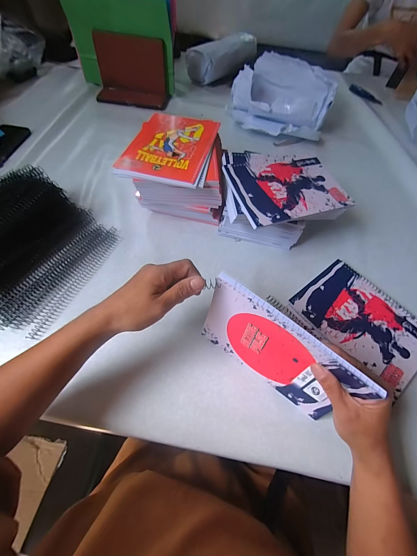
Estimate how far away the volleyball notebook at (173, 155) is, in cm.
46.8
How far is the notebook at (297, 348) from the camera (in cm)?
31.7
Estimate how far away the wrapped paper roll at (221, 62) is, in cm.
83.8
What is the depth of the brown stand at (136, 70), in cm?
70.6
